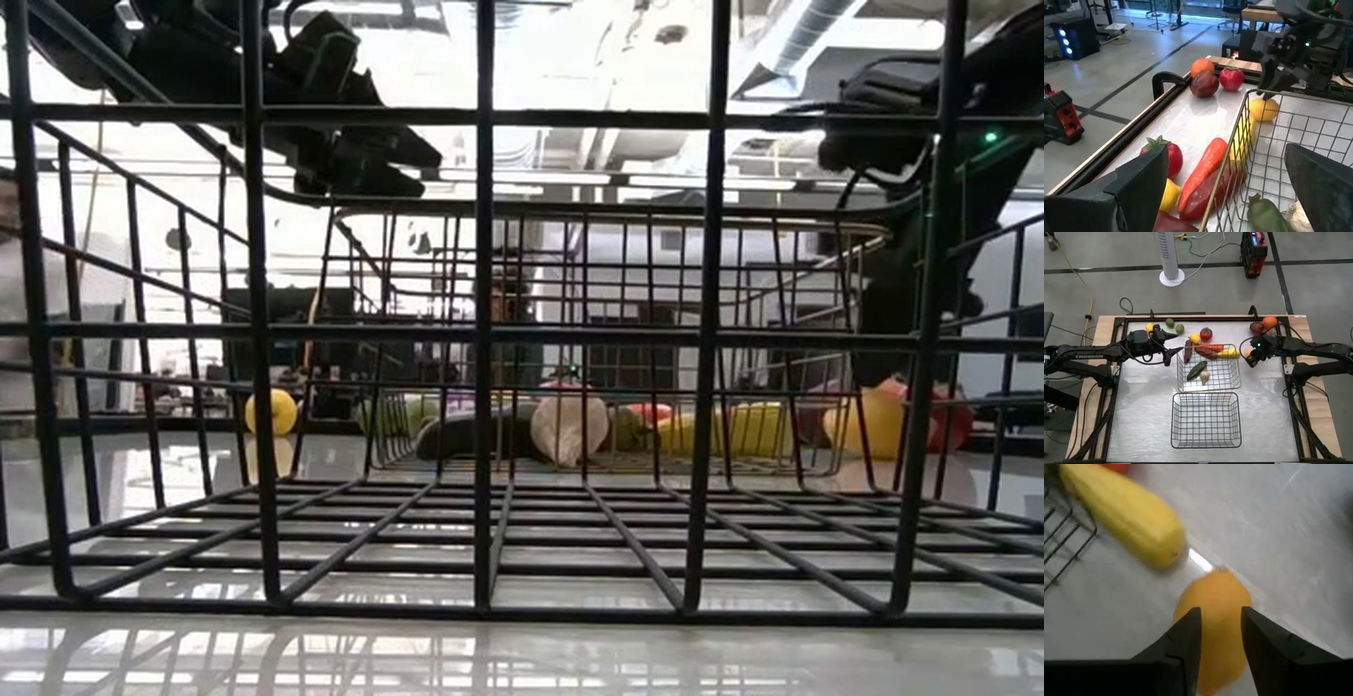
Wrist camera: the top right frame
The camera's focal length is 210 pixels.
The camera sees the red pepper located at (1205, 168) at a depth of 0.34 meters.
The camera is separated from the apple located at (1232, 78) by 0.57 meters.
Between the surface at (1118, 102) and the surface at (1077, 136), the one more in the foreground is the surface at (1077, 136).
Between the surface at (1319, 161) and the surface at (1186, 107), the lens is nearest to the surface at (1319, 161).
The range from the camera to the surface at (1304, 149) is 0.09 meters.
